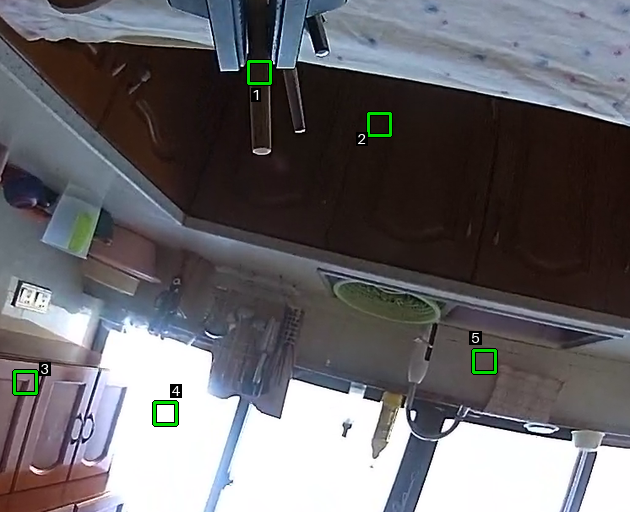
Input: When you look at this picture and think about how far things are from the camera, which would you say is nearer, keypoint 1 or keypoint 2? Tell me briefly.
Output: The nearer one is keypoint 1.
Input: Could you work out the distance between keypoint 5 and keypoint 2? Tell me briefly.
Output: About 0.86 metres, straight-line.
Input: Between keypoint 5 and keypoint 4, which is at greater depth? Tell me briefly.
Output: It's keypoint 4.
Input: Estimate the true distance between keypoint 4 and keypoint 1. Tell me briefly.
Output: Looks like 2.00 metres.
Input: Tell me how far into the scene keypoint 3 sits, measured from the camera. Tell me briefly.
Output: About 1.19 metres.
